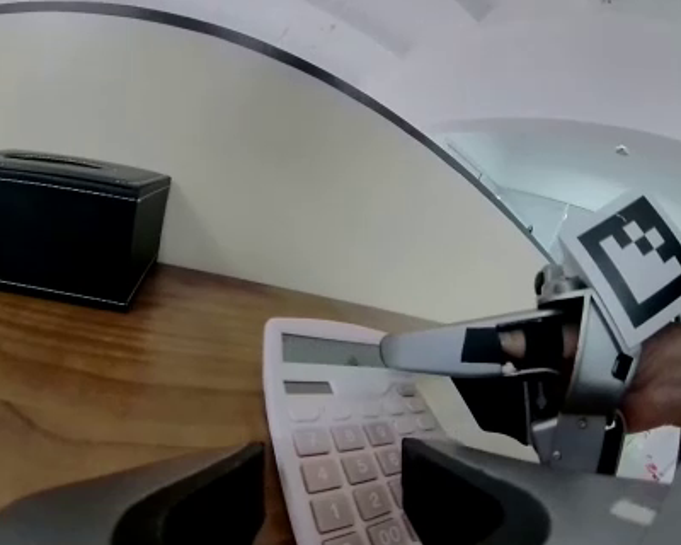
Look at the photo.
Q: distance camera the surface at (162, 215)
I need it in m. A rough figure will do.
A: About 0.24 metres.
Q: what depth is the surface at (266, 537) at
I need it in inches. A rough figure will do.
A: About 3 inches.
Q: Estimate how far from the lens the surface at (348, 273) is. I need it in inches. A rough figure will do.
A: About 15 inches.
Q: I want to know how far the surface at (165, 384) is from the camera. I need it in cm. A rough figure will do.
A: About 13 centimetres.
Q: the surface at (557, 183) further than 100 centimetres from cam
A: Yes.
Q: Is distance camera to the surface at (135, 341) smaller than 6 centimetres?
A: No.
